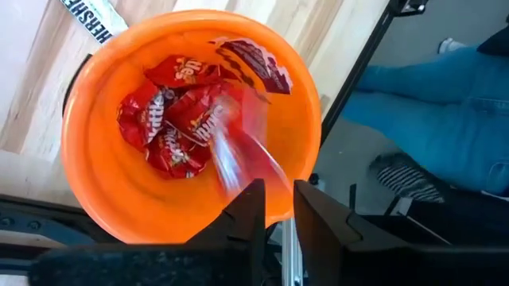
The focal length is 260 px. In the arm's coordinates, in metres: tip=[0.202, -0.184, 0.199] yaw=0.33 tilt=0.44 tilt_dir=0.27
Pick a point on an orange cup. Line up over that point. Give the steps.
Orange cup: pixel (104, 199)
Spot straight below the gripper: (201, 115)
Error right in the image ≈ -0.079 m
Error up in the image ≈ -0.032 m
Image right, in the arm's axes = (cos(yaw), sin(yaw)) = (cos(0.33), sin(0.33)) = (0.946, 0.324)
Image up, in the arm's axes = (-sin(yaw), cos(yaw)) = (-0.324, 0.946)
Move = error right × image right + error up × image up = -0.079 × (0.946, 0.324) + (-0.032) × (-0.324, 0.946) = (-0.064, -0.056) m
New position = tip + move = (0.202, -0.184) + (-0.064, -0.056) = (0.138, -0.240) m
Distance to move = √((-0.064)² + (-0.056)²) = 0.085 m
Lined up before moving (within 0.02 m)? 0.085 ≥ 0.02, so no
